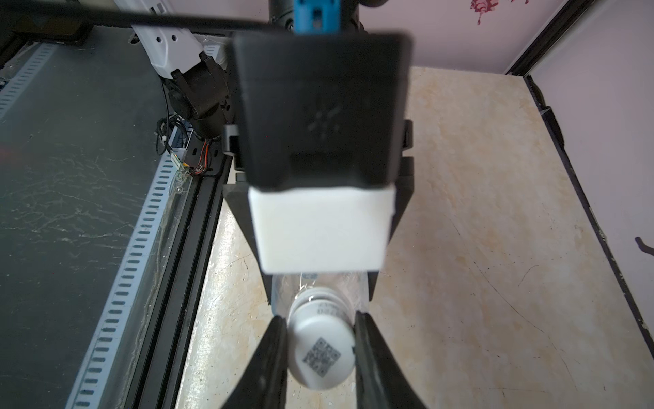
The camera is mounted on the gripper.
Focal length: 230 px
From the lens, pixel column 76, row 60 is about 53 centimeters away.
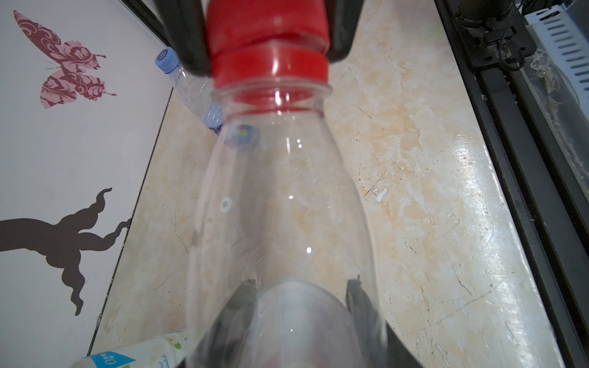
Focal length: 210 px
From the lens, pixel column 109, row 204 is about 50 centimeters away.
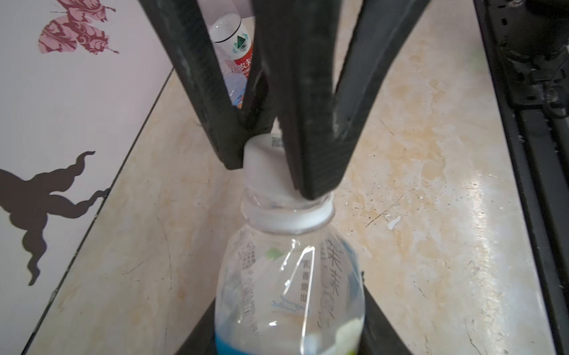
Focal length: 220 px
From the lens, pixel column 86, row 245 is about 46 centimeters away.
